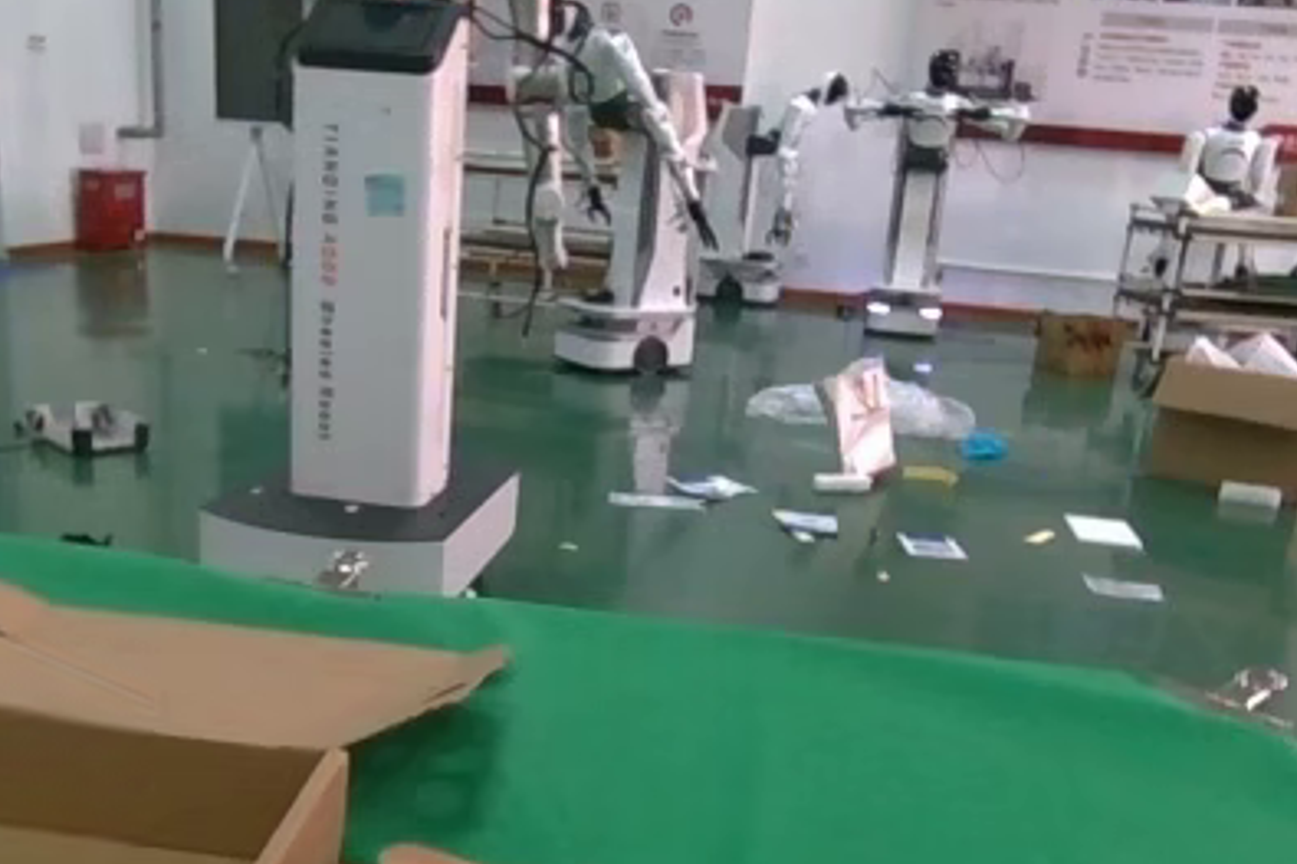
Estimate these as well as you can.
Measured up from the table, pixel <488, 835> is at 0.00 m.
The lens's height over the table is 0.28 m.
